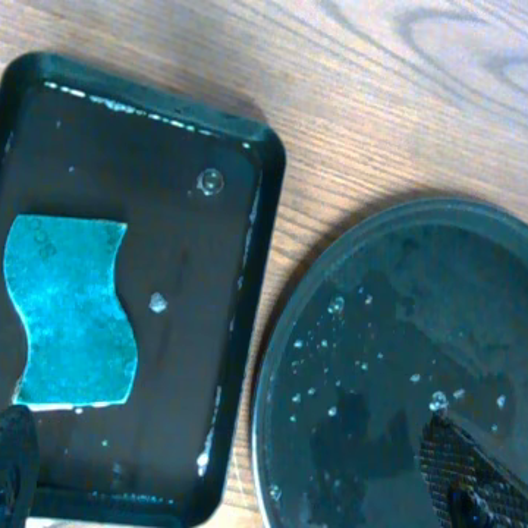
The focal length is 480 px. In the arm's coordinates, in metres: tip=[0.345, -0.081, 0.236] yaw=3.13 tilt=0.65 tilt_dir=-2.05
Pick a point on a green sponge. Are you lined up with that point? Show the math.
Green sponge: pixel (59, 258)
Where the gripper would land if it went straight down: (116, 354)
Gap right in the picture ~ -0.037 m
Gap up in the picture ~ 0.058 m
Picture right, in the arm's axes = (cos(yaw), sin(yaw)) = (cos(3.13), sin(3.13)) = (-1.000, 0.012)
Picture up, in the arm's axes = (-sin(yaw), cos(yaw)) = (-0.012, -1.000)
Move = gap right * picture right + gap up * picture up = -0.037 * (-1.000, 0.012) + 0.058 * (-0.012, -1.000) = (0.036, -0.058) m
Goal = tip + move = (0.345, -0.081) + (0.036, -0.058) = (0.381, -0.139) m
Length of the move = sqrt(0.036**2 + (-0.058)**2) = 0.068 m
Lined up (within 0.02 m)? 0.068 >= 0.02, so no
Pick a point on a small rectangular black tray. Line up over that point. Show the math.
Small rectangular black tray: pixel (101, 145)
Where the gripper would land if it went straight down: (116, 354)
Gap right in the picture ~ -0.013 m
Gap up in the picture ~ 0.141 m
Picture right, in the arm's axes = (cos(yaw), sin(yaw)) = (cos(3.13), sin(3.13)) = (-1.000, 0.012)
Picture up, in the arm's axes = (-sin(yaw), cos(yaw)) = (-0.012, -1.000)
Move = gap right * picture right + gap up * picture up = -0.013 * (-1.000, 0.012) + 0.141 * (-0.012, -1.000) = (0.011, -0.141) m
Goal = tip + move = (0.345, -0.081) + (0.011, -0.141) = (0.356, -0.222) m
Length of the move = sqrt(0.011**2 + (-0.141)**2) = 0.141 m
Lined up already (within 0.02 m)? 0.141 >= 0.02, so no
